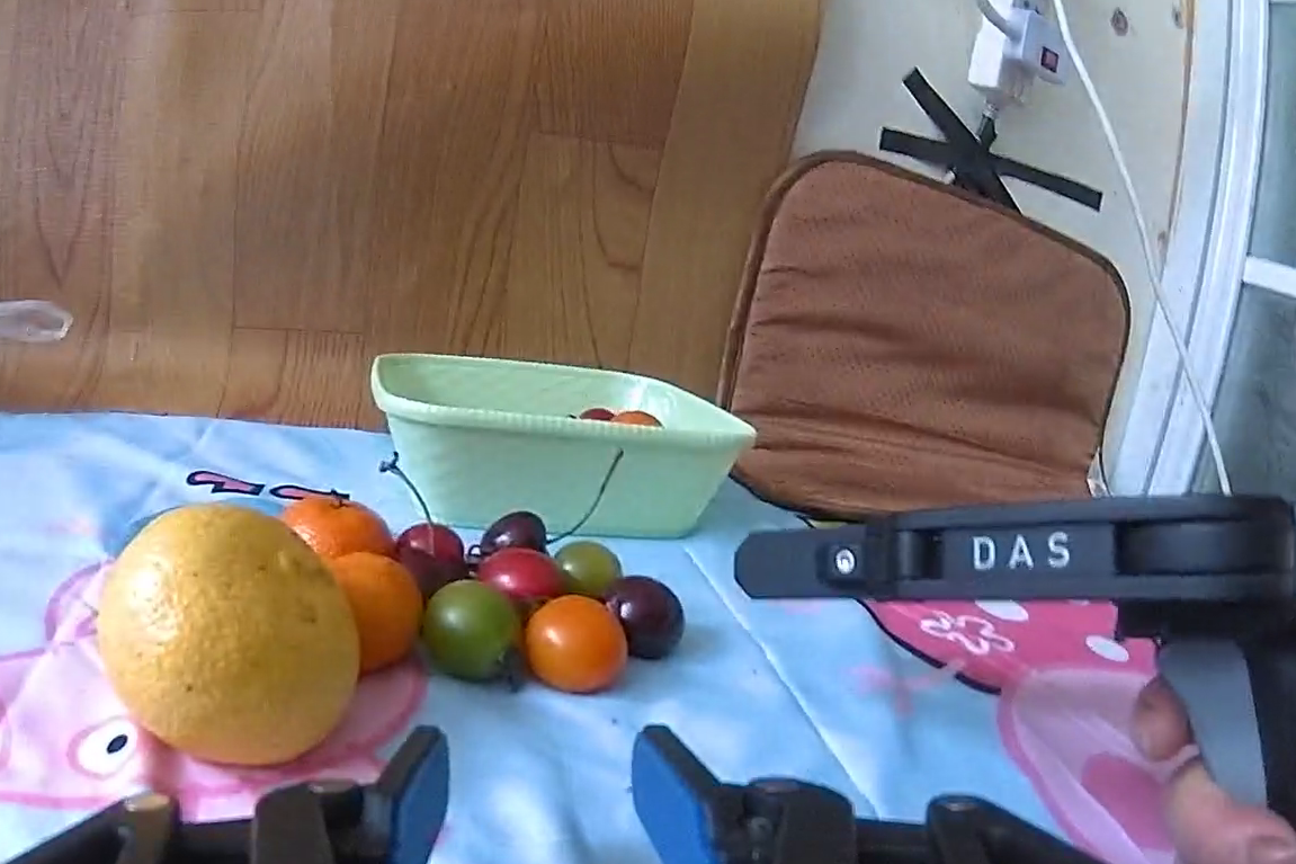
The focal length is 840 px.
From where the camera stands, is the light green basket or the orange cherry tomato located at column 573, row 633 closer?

The orange cherry tomato.

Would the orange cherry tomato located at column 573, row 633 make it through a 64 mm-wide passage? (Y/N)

Y.

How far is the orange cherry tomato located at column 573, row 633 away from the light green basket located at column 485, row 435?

120 mm.

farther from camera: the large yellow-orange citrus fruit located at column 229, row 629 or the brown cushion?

The brown cushion.

